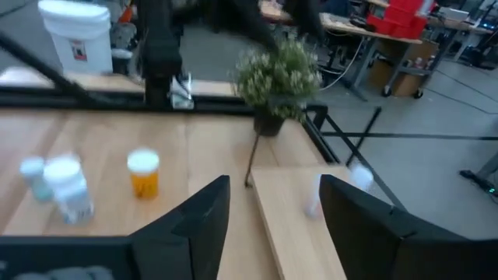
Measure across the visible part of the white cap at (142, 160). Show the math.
Physical span ≈ 4.4 cm
Opposite edges: (128, 160), (159, 160)
Span in pixels = 159 - 128 = 31 px
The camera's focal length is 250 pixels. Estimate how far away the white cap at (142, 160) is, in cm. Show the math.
Distance = focal length * physical span / span in pixels = 250 * 4.4 / 31 = 35.5 cm
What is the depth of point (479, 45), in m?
4.102
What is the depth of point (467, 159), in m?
2.328
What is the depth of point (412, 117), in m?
2.798
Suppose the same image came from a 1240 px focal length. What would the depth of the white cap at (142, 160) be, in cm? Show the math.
Distance = focal length * physical span / span in pixels = 1240 * 4.4 / 31 = 176.0 cm
